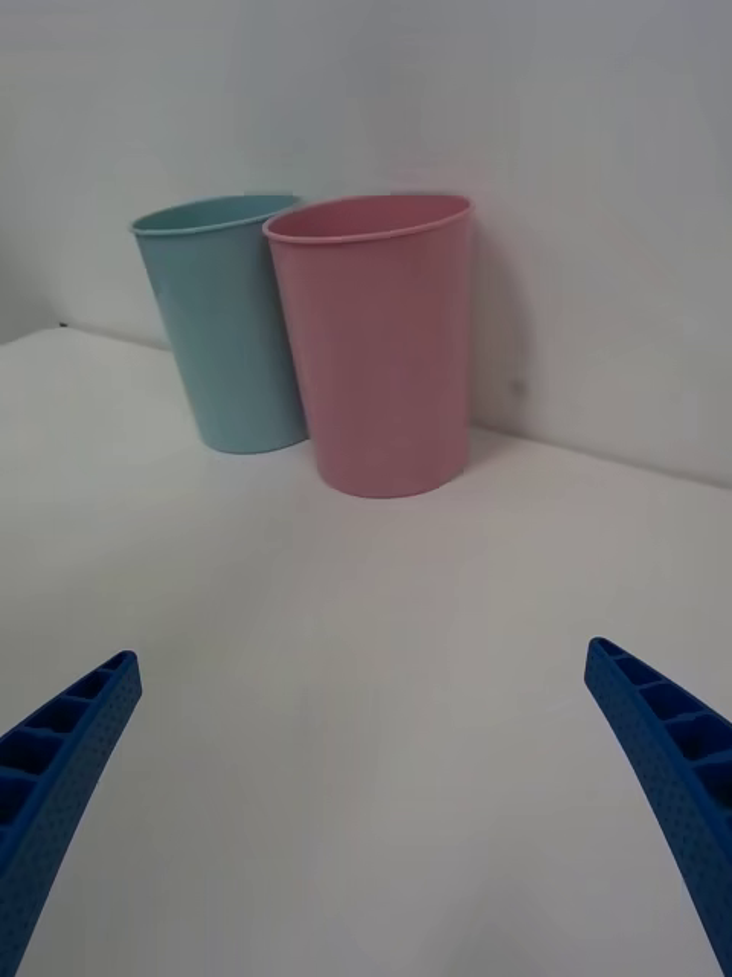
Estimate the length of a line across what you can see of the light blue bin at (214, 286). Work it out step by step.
Physical size ≈ 26.2 cm
Endpoints: (213, 198), (223, 451)
Size in the image = √((223 − 213)² + (451 − 198)²) = 253 px
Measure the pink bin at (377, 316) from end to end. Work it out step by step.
Physical size ≈ 26.2 cm
Endpoints: (368, 197), (368, 495)
Size in the image = 495 − 197 = 298 px
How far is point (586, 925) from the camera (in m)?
0.255
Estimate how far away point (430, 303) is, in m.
0.437
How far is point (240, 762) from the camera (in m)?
0.337
